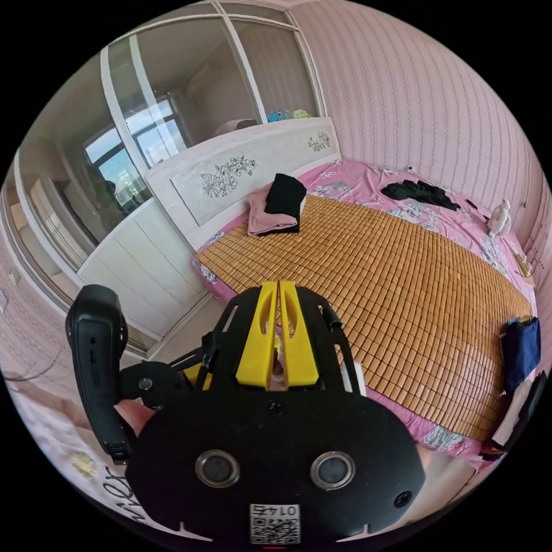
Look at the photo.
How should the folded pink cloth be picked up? Grip the folded layers together and lift slowly so the cloth doesn't come unfolded.
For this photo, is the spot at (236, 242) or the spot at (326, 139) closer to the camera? The spot at (236, 242).
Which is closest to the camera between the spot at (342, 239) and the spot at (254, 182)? The spot at (342, 239).
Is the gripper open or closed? The gripper looks closed or nearly closed, with its yellow fingers side by side.
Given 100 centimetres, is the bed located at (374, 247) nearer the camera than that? Yes.
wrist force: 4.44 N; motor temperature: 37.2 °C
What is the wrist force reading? 4.44 N
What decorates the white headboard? The white headboard has dark floral designs on it.
